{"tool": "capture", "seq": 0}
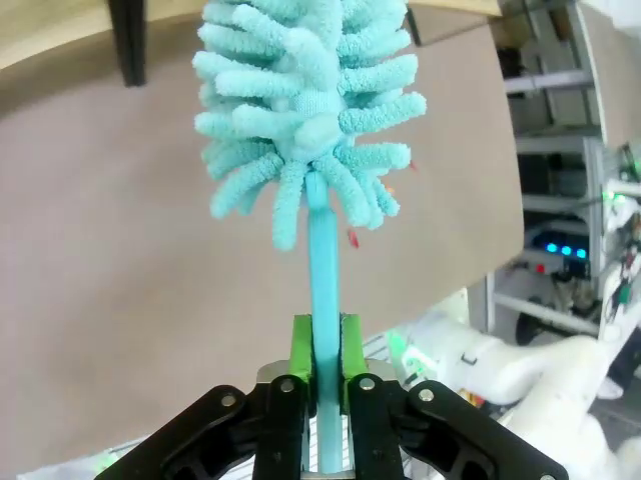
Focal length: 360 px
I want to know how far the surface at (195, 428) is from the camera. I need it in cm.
9.3

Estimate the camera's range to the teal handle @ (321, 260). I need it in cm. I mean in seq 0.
11.7

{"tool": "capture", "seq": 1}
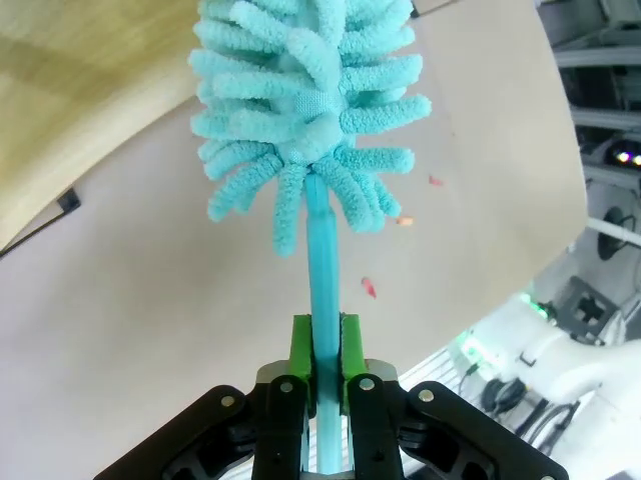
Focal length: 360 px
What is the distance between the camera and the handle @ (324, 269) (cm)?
11.7

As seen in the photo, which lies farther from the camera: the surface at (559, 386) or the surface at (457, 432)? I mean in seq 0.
surface at (559, 386)

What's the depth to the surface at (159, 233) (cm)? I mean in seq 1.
32.5

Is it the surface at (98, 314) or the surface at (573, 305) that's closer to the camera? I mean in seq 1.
surface at (98, 314)

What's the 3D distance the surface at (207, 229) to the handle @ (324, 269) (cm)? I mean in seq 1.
24.7

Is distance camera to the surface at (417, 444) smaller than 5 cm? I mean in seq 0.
no

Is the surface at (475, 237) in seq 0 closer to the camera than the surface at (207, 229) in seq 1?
no

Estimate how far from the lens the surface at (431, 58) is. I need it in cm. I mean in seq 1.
34.5

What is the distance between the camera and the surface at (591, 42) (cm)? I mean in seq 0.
91.0

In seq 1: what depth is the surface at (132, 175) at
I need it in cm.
30.1

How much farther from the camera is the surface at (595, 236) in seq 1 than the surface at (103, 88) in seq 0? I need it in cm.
145.0

